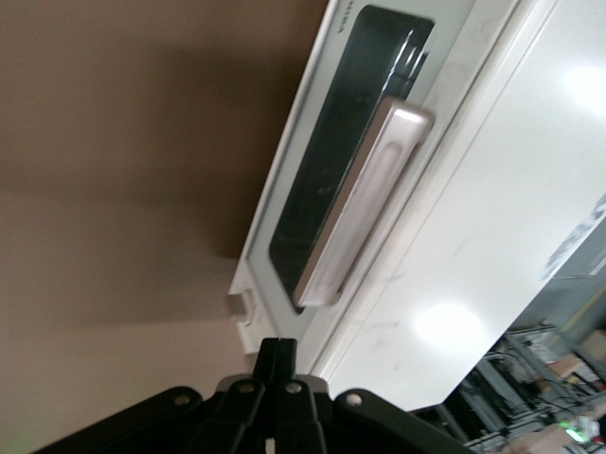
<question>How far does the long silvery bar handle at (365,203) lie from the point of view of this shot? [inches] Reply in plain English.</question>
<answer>In this image, the depth of the long silvery bar handle at (365,203) is roughly 7.8 in.</answer>
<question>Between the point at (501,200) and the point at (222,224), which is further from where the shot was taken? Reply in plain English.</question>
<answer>Between the point at (222,224) and the point at (501,200), the more distant from the lens is the point at (222,224).</answer>
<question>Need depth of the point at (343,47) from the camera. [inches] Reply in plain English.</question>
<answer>The depth at the point at (343,47) is 10.8 in.</answer>
